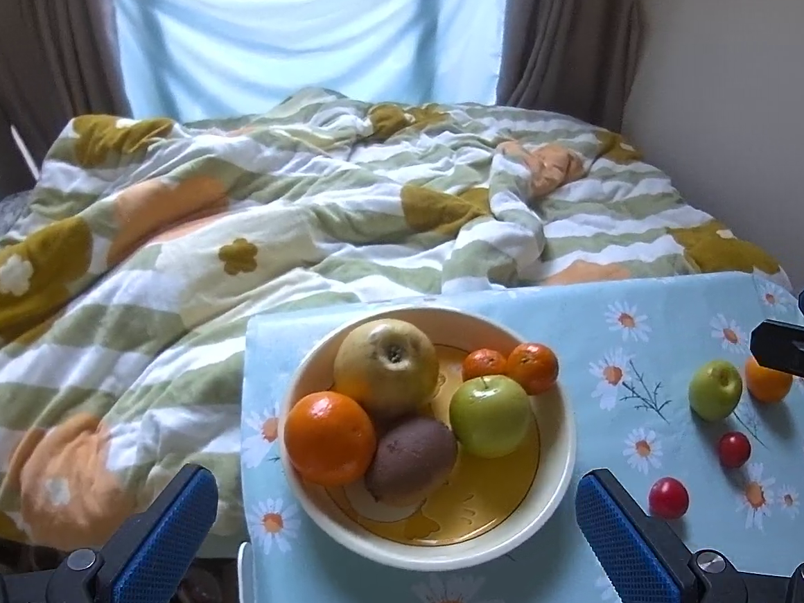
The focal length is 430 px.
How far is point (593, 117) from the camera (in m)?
1.29
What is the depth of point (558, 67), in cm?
114.1
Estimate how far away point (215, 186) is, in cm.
73.3
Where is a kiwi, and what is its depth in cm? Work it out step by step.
Location: (410, 459)
Edges: (371, 493), (450, 430)
Size in the image = sqrt((450 - 371)^2 + (493 - 430)^2) = 101 px
True size: about 6.3 cm
Depth = focal length * true size / size in the image = 430 * 6.3 / 101 = 26.8 cm
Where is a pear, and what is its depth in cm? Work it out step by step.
Location: (386, 367)
Edges: (346, 337), (430, 398)
Size in the image = sqrt((430 - 346)^2 + (398 - 337)^2) = 104 px
True size: about 6.8 cm
Depth = focal length * true size / size in the image = 430 * 6.8 / 104 = 28.1 cm
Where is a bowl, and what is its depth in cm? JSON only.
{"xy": [565, 457], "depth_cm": 25.8}
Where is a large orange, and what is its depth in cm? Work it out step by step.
Location: (329, 438)
Edges: (317, 392), (344, 486)
Size in the image = sqrt((344 - 317)^2 + (486 - 392)^2) = 98 px
True size: about 5.8 cm
Depth = focal length * true size / size in the image = 430 * 5.8 / 98 = 25.4 cm
